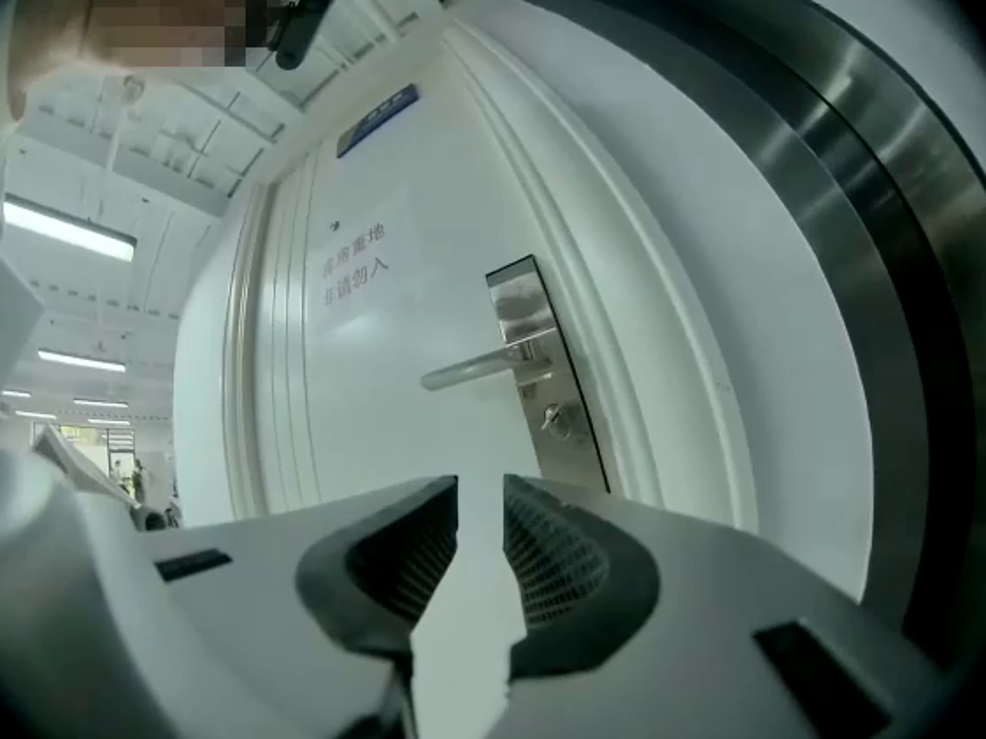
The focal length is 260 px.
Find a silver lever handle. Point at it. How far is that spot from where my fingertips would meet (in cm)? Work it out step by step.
Where the fingertips would meet: at (464, 474), depth ≈ 10.7 cm
Silver lever handle: at (518, 358), depth ≈ 25.6 cm
Ahead = object depth − fingertip depth = 25.6 − 10.7 = 14.9 cm
Right of the fingertips ≈ 4.3 cm
Down from the fingertips ≈ -4.4 cm
Distance = √(ahead² + right² + down²) = √(14.9² + 4.3² + (-4.4)²) = 16.1 cm
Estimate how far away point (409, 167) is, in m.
0.47
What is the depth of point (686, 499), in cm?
18.4
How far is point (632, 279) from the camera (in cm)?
23.5
